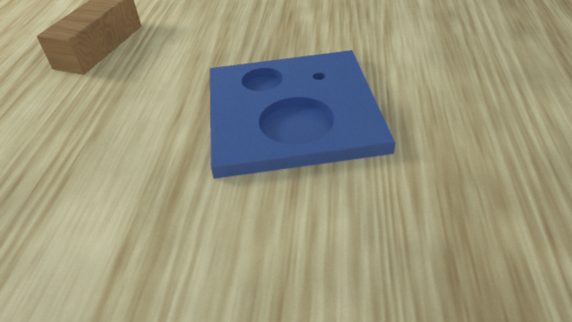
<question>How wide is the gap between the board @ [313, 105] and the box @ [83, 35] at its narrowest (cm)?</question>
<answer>9.1 cm</answer>
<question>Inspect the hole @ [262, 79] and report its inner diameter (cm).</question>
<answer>2.6 cm</answer>
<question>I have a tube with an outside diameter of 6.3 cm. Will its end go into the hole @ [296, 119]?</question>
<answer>no</answer>
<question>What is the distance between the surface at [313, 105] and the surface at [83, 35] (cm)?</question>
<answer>16.9 cm</answer>
